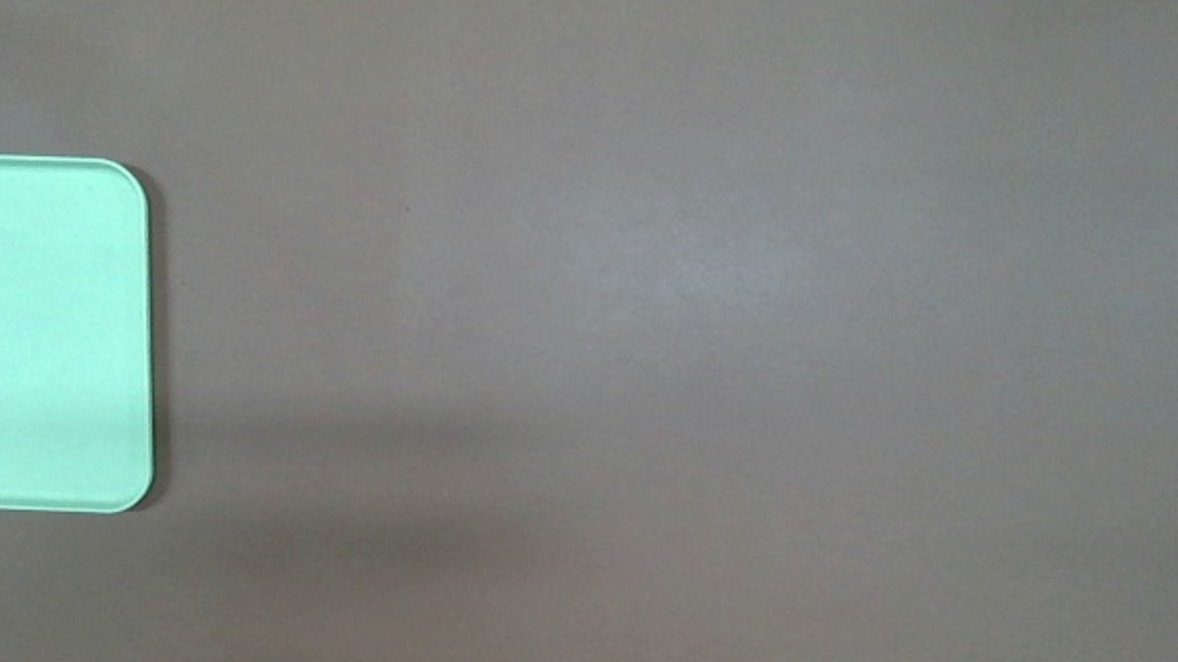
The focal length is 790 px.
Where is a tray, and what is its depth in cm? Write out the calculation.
Location: (15, 384)
Endpoints: (15, 157), (15, 508)
Apparent size = 508 − 157 = 351 px
Physical size ≈ 26.8 cm
Distance from the camera = focal length × physical size / apparent size = 790 × 26.8 / 351 = 60.3 cm
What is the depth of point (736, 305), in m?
0.587
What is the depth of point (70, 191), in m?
0.582
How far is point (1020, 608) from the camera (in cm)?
61.3
